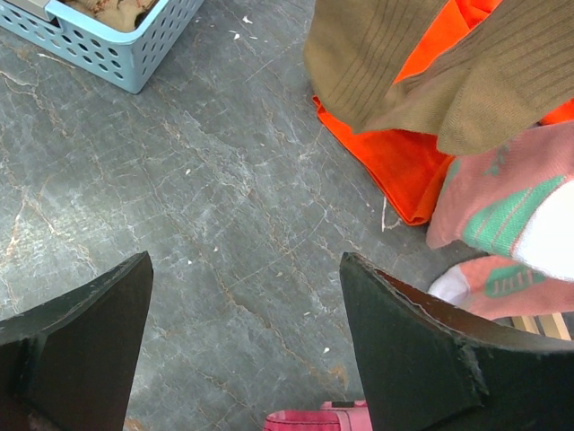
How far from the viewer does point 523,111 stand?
0.20 meters

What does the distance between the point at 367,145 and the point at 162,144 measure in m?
0.20

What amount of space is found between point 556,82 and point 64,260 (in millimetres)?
322

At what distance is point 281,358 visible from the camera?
0.31 m

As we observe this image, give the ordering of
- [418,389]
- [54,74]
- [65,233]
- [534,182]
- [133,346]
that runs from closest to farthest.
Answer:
[418,389]
[133,346]
[534,182]
[65,233]
[54,74]

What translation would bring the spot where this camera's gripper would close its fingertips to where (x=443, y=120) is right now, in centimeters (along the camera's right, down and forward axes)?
(10.4, -7.1, 8.1)

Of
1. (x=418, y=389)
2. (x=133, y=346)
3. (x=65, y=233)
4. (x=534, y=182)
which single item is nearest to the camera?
(x=418, y=389)

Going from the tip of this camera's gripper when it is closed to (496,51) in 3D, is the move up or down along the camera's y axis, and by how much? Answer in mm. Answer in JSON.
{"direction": "up", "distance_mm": 98}

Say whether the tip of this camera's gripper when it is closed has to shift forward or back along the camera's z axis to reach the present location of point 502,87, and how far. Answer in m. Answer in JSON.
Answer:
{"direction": "forward", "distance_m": 0.053}

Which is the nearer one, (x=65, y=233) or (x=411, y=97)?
(x=411, y=97)

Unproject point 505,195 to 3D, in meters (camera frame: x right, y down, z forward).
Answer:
(0.128, -0.012, 0.241)

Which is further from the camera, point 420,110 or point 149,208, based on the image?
point 149,208

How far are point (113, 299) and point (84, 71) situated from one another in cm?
30.6

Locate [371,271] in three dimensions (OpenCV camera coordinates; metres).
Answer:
(0.026, 0.017, 0.121)

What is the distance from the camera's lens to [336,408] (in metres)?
0.29

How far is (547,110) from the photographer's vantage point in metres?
0.19

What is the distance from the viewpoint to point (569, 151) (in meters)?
0.22

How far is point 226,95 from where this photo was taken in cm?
36.6

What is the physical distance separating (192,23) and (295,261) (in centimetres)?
25.6

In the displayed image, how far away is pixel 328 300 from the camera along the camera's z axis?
336 mm

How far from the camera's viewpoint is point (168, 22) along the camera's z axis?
0.31 meters

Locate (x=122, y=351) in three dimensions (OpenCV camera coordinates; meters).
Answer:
(-0.048, 0.040, 0.109)

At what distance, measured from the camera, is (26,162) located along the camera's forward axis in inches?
11.57

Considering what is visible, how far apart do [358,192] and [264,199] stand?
93 millimetres

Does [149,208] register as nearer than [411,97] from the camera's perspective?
No

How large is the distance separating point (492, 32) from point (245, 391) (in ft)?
0.91

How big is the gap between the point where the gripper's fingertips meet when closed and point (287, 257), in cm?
18.9
